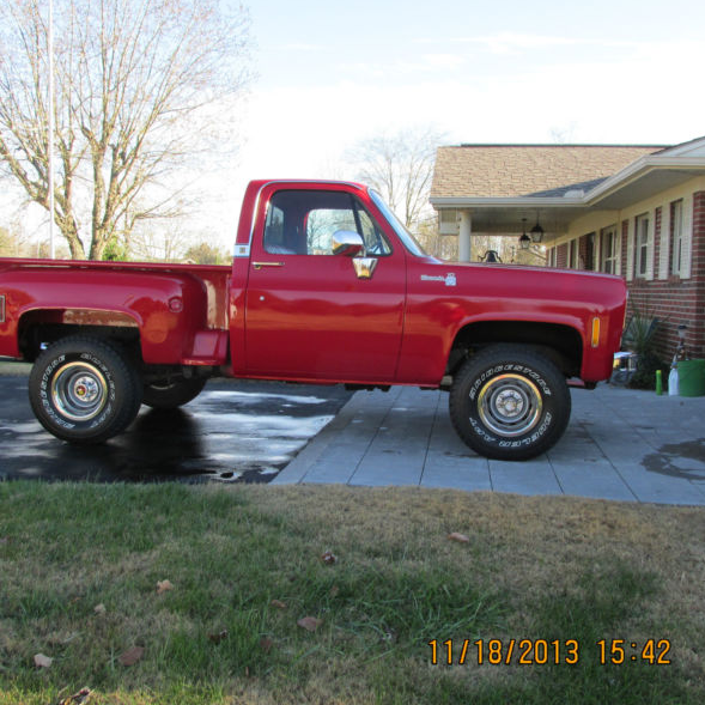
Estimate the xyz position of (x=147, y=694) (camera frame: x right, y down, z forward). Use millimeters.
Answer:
(-717, 1199, 2805)

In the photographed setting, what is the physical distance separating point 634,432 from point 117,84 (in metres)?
22.1

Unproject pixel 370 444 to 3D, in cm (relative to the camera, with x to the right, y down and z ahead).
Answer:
(16, 81, 705)

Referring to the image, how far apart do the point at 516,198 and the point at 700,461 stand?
8879 mm

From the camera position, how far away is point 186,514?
4719 millimetres

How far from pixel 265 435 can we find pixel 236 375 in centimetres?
95

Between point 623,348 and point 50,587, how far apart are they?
12088 mm

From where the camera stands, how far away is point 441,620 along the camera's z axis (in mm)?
3383

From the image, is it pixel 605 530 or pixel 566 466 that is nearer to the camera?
pixel 605 530

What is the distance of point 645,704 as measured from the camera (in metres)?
2.79

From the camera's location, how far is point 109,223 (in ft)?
85.9

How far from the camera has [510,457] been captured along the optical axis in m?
6.47

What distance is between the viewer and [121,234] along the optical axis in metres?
26.9

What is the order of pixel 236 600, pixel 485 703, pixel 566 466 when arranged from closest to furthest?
pixel 485 703 < pixel 236 600 < pixel 566 466

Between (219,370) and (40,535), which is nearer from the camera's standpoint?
(40,535)

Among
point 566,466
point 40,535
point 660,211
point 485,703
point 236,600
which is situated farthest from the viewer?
point 660,211

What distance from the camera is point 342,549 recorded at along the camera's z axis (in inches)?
164

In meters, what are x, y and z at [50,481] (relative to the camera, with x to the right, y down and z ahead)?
(-2.13, 0.91, 5.65)

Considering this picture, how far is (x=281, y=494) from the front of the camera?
521cm

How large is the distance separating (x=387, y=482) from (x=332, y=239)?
207 cm

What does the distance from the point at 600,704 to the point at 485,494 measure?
2.50 m

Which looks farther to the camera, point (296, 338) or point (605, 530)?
point (296, 338)

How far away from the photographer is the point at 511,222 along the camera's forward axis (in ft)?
65.3
